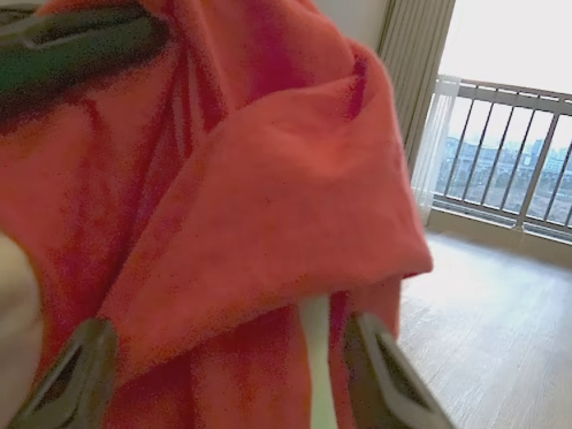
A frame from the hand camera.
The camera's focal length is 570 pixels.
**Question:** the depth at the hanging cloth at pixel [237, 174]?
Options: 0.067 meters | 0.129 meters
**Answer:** 0.129 meters

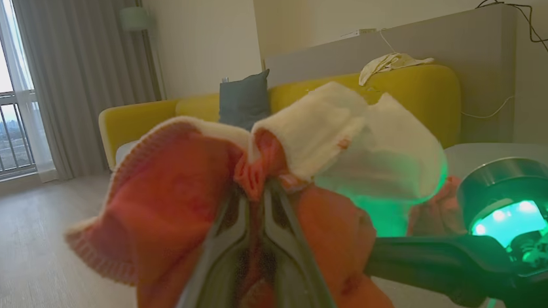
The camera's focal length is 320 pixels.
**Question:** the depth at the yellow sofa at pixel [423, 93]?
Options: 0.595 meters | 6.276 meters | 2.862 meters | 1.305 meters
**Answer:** 1.305 meters

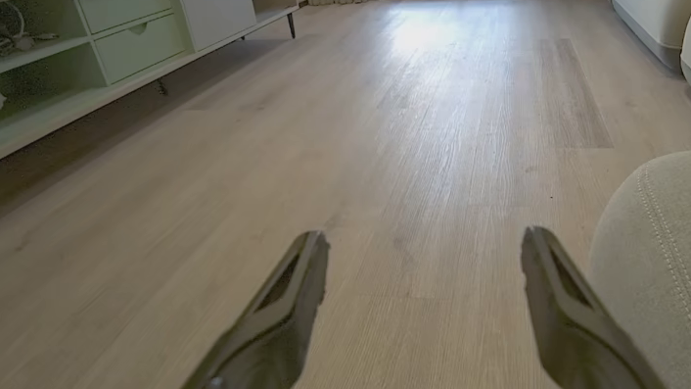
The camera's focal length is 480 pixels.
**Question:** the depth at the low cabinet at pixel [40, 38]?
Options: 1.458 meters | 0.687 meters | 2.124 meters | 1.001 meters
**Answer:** 1.458 meters

